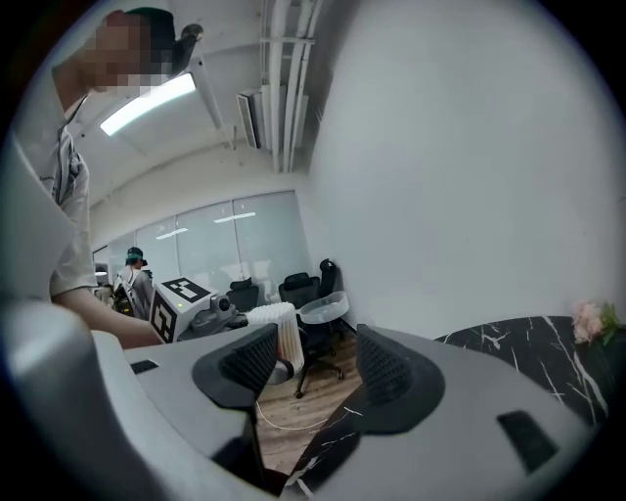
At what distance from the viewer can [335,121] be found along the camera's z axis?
125.0cm

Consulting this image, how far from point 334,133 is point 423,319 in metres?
1.901

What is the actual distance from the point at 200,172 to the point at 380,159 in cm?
338.7

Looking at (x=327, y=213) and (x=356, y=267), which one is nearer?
(x=356, y=267)

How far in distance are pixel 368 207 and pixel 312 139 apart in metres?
1.788

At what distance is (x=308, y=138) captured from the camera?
2.213 metres

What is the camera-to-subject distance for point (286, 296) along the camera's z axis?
73.30 inches

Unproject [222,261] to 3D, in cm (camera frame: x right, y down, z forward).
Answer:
(-162.2, 13.5, 235.0)

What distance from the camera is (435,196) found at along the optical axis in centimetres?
56.8

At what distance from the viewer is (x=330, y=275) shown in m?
2.179

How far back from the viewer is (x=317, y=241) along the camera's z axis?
8.698ft

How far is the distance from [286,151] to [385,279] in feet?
7.873

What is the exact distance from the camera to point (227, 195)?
2.478m

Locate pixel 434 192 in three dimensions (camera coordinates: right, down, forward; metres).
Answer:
(0.567, -0.294, 0.567)

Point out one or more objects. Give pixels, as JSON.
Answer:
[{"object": "capped person", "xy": [131, 280]}, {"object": "lit ceiling lamp", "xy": [147, 103]}, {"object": "glass partition", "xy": [214, 240]}]

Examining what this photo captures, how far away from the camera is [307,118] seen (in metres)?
1.993

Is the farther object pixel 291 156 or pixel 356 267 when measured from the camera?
pixel 291 156
